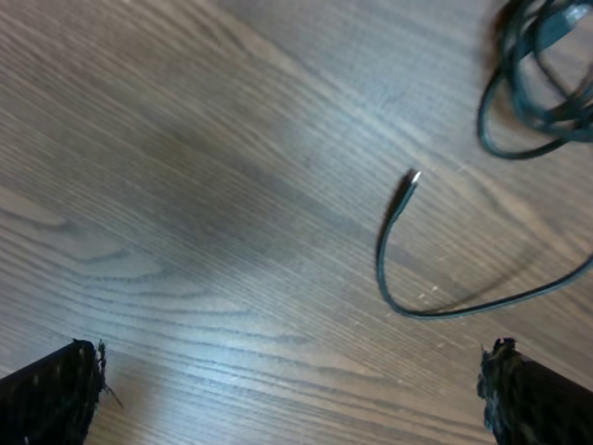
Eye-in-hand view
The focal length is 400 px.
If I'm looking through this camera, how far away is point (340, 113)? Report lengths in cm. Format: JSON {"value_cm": 25.4}
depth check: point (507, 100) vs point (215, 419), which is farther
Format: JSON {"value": "point (215, 419)"}
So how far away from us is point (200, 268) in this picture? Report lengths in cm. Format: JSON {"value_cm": 27.4}
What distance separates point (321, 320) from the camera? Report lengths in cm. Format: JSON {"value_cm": 29.1}
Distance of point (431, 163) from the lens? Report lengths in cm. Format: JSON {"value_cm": 26.6}
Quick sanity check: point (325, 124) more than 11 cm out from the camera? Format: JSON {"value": true}
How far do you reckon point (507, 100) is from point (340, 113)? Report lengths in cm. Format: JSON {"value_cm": 11.0}
